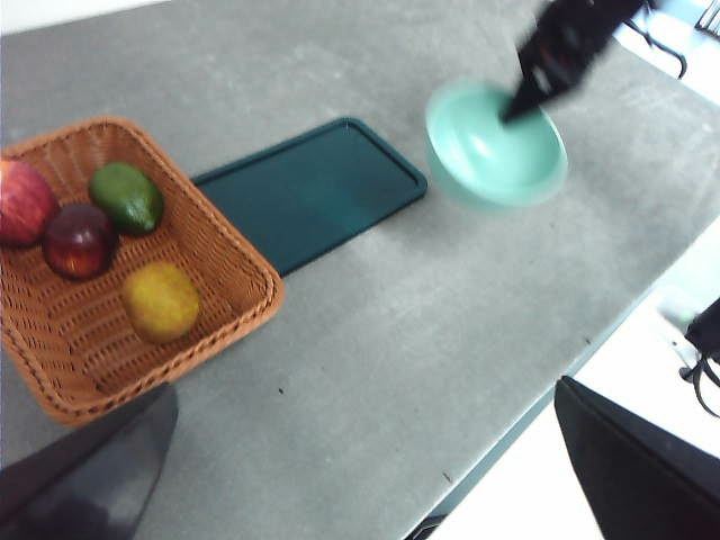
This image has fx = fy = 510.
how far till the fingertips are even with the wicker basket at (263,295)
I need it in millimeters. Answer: Roughly 299 mm ahead of the tips.
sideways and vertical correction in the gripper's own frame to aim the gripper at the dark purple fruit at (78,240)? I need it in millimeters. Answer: Go 246 mm to the left and 57 mm down.
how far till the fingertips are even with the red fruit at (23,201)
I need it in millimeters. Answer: Roughly 326 mm ahead of the tips.
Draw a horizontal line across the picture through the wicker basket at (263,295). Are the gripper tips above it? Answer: No.
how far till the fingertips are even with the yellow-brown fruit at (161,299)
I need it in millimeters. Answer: Roughly 279 mm ahead of the tips.
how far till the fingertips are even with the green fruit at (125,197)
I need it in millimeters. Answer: Roughly 360 mm ahead of the tips.
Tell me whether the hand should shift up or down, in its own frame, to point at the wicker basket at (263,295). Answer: To aim directly at the wicker basket at (263,295), the end effector must shift, in its own frame, down.
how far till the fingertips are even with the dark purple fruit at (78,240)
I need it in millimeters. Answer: Roughly 309 mm ahead of the tips.
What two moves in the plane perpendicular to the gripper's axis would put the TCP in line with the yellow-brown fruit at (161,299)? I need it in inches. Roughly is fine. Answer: In gripper coordinates, pointing the fingers straight at the yellow-brown fruit at (161,299) calls for a shift of 7 in to the left and 4 in down.
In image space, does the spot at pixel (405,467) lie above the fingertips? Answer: No.
